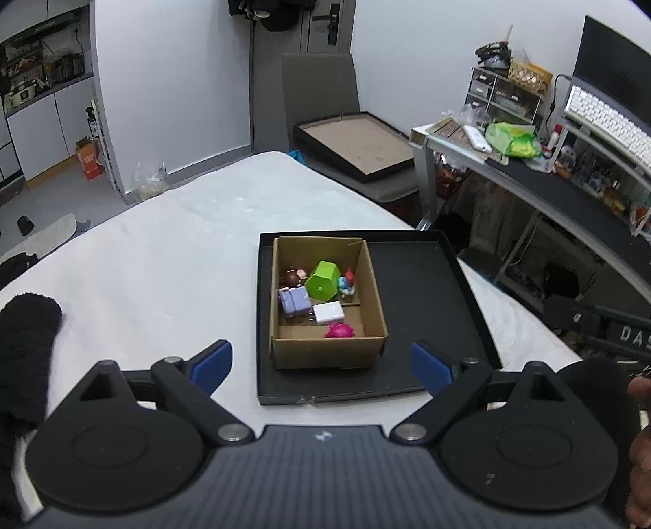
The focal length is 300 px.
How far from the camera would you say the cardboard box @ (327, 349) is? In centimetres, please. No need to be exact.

37cm

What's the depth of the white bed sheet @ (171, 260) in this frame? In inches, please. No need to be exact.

21in

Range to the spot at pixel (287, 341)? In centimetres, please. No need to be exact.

35cm

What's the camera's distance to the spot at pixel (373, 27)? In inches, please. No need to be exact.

34in

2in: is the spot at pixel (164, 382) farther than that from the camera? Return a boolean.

True

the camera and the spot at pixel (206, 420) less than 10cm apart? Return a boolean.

True

